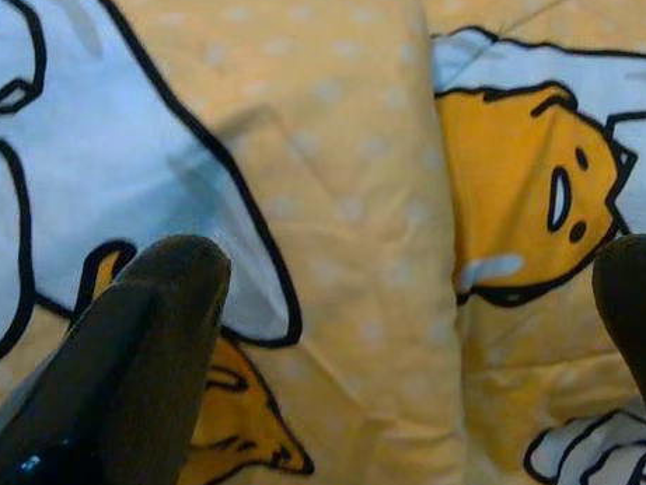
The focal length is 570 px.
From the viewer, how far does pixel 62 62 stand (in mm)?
260

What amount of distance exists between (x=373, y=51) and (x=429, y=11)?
0.11m

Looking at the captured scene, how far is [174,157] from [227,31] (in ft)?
0.22

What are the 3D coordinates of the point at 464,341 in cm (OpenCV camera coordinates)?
(7.5, 5.2, 29.5)

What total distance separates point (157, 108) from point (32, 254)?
0.08m

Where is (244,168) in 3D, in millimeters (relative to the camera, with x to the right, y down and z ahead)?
(-31, -29, 227)

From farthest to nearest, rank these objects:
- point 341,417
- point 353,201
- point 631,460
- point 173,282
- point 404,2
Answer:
point 631,460 > point 404,2 > point 341,417 > point 353,201 > point 173,282

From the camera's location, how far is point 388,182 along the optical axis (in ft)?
0.74

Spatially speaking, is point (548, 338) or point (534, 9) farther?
point (534, 9)

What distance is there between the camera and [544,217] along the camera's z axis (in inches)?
10.93

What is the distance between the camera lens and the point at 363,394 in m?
0.24

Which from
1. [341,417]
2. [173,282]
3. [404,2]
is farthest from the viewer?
[404,2]

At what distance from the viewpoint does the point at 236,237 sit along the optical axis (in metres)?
0.23

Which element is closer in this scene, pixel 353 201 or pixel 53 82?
pixel 353 201

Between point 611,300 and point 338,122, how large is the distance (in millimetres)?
151

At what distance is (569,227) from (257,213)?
15.9 centimetres

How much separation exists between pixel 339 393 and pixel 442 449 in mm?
51

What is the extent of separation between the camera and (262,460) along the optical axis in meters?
0.32

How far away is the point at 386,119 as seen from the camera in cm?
23.0

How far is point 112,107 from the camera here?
0.24 m

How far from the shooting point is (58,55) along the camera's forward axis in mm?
263

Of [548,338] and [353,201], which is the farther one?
[548,338]

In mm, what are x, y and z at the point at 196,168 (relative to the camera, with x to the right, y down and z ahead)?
(-50, -29, 228)
